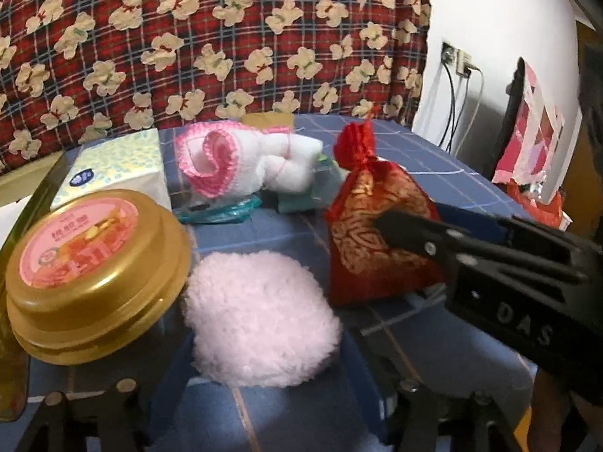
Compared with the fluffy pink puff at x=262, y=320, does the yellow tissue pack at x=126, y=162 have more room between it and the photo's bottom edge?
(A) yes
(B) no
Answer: A
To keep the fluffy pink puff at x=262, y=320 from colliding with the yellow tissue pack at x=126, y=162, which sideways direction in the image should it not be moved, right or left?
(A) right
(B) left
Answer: B
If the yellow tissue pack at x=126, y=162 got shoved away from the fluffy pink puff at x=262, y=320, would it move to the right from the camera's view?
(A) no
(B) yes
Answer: A
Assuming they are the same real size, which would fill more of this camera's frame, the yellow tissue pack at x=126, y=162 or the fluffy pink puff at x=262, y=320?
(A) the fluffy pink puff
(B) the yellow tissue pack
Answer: A
